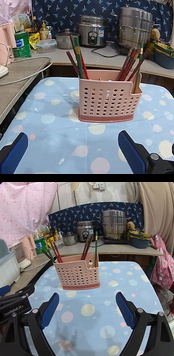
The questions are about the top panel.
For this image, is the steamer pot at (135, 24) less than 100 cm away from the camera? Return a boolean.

True

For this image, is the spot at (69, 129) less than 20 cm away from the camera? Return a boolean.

False

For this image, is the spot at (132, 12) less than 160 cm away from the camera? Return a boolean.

True

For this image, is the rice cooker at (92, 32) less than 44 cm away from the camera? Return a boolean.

False

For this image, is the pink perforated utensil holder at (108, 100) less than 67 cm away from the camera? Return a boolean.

True

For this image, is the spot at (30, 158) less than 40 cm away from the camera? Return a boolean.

True

